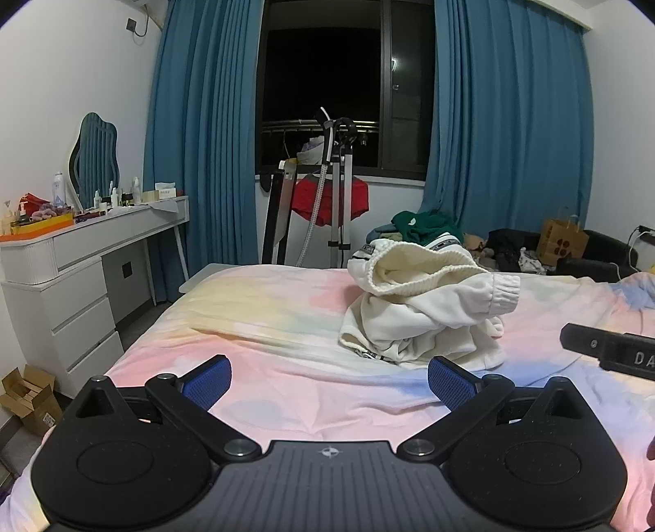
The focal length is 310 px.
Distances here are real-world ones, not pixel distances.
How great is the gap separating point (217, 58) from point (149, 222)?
1200mm

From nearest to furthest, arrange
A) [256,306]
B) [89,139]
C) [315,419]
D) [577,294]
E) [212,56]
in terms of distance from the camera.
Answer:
[315,419], [256,306], [577,294], [89,139], [212,56]

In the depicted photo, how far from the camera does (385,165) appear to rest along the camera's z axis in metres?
1.906

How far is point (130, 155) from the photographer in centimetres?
154.3

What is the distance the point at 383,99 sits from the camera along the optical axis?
5.717 feet

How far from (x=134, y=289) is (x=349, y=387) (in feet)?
6.306

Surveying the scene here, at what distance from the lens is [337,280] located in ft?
2.370

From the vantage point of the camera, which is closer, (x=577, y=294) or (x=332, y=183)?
(x=577, y=294)

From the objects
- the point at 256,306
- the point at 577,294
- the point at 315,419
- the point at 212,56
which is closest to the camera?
the point at 315,419

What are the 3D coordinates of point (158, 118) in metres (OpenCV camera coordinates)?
(-1.184, -1.135, 1.624)

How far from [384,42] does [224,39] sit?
1071 millimetres

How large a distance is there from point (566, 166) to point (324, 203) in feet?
5.871

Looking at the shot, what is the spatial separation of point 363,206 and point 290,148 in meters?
0.948

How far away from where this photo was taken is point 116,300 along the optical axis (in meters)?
1.571

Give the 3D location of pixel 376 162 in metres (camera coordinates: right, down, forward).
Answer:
(0.315, -0.836, 1.973)

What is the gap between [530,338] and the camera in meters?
0.525

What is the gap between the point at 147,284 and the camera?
1.907m

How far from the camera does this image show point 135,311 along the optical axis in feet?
5.794

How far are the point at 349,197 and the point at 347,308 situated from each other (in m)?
0.814

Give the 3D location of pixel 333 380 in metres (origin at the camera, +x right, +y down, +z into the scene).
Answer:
(0.003, 0.126, 0.388)

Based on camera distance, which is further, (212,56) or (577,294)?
(212,56)

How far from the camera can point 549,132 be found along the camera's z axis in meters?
1.511

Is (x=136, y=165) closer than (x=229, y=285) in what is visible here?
No
